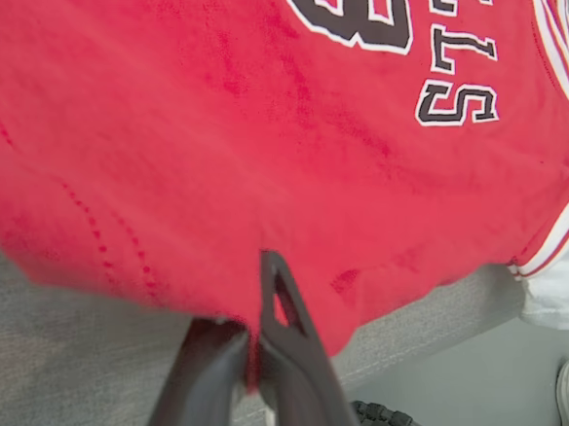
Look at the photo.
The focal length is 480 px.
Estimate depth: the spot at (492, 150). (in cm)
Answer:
27.3 cm
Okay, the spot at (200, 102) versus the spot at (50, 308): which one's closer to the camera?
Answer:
the spot at (50, 308)
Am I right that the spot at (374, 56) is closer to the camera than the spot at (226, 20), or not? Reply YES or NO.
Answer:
NO
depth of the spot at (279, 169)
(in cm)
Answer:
18.0 cm
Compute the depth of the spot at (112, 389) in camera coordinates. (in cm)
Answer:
14.4 cm
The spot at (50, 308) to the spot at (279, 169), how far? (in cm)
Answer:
9.3 cm
